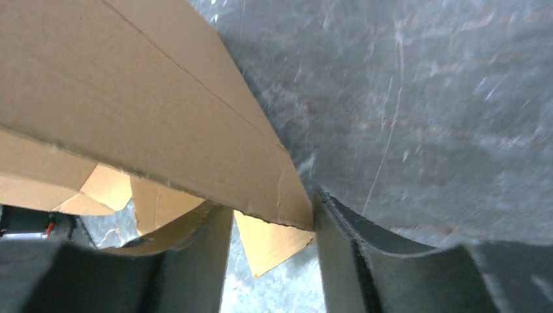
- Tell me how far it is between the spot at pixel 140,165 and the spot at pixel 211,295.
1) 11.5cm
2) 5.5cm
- 2)
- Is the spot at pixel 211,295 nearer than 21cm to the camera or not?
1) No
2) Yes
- 2)
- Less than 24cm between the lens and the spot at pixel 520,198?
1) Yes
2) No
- 1)
